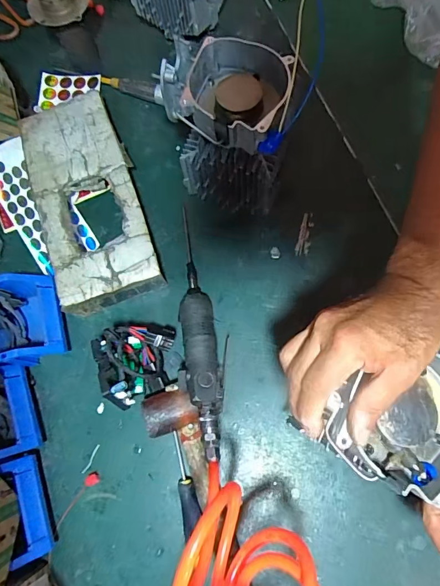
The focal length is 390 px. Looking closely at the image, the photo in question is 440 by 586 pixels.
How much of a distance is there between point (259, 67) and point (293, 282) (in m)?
0.275

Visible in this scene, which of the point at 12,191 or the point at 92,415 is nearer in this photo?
the point at 92,415

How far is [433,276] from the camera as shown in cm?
29.4

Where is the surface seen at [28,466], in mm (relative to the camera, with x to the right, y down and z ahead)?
(-241, 219, 494)

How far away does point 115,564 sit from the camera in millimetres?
486

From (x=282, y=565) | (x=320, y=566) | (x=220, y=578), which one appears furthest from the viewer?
(x=320, y=566)

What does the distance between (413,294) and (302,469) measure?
30.8 cm

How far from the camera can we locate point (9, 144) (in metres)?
0.659

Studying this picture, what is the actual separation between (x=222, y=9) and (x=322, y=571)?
866 mm

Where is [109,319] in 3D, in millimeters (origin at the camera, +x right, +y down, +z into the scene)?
(-161, 39, 569)

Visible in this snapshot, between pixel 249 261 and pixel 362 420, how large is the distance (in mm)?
324

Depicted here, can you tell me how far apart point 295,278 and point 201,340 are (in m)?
0.171

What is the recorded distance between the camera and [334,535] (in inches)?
18.72

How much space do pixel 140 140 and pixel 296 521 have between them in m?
0.600

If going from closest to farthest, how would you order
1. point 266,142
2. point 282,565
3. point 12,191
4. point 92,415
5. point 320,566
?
point 282,565 < point 266,142 < point 320,566 < point 92,415 < point 12,191

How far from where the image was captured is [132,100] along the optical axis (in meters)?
0.673

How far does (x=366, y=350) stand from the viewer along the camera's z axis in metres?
0.283

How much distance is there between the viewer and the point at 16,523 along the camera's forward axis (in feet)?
1.489

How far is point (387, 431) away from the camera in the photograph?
0.332 meters

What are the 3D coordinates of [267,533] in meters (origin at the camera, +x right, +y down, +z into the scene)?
(0.043, 0.218, 0.356)

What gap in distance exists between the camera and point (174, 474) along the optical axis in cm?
51.5

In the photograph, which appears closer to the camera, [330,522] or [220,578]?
[220,578]

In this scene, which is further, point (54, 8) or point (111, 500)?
point (54, 8)
